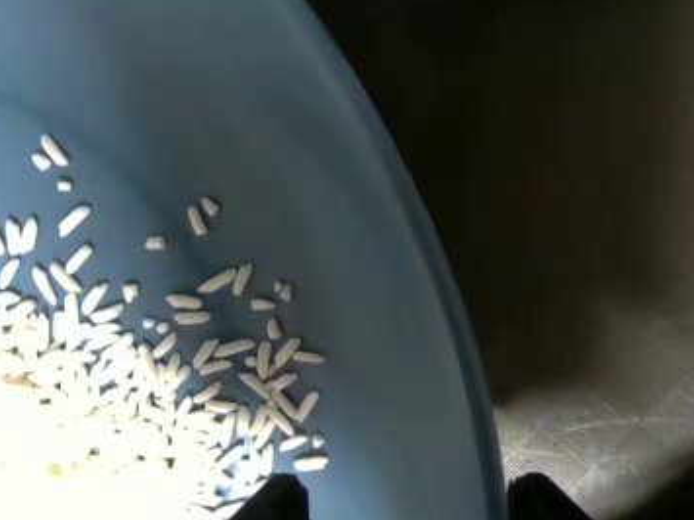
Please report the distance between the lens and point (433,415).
About 0.106 m from the camera.
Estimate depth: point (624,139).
0.097 m, roughly.
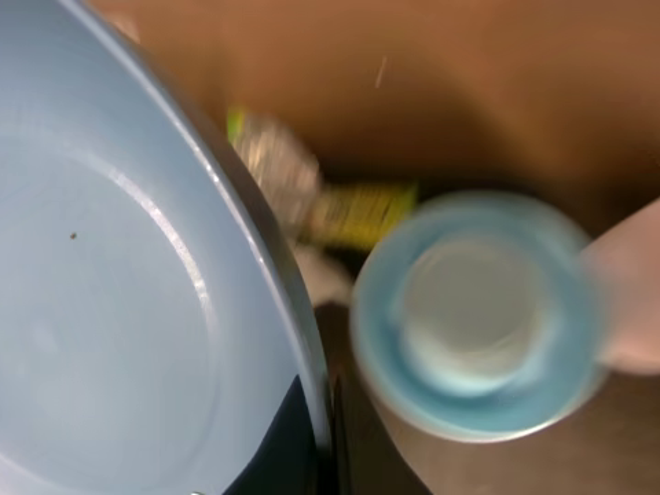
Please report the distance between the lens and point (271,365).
About 0.110 m from the camera.
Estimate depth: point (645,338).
0.211 m, roughly.
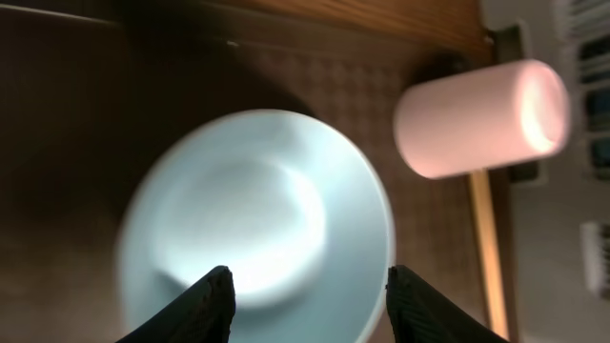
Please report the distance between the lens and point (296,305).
About 0.170 m from the camera.
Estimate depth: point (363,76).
0.219 m, roughly.
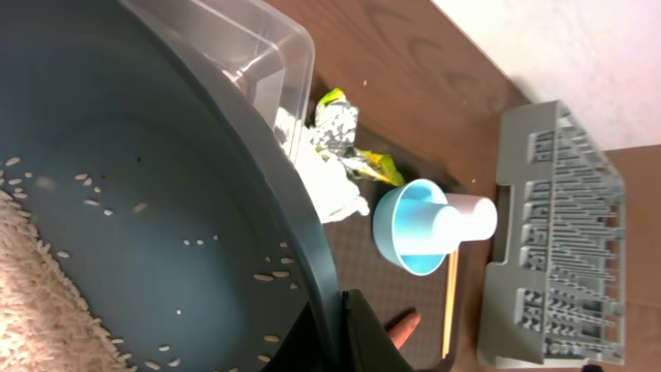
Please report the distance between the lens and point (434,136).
About 0.538 m from the camera.
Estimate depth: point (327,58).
0.409 m, roughly.
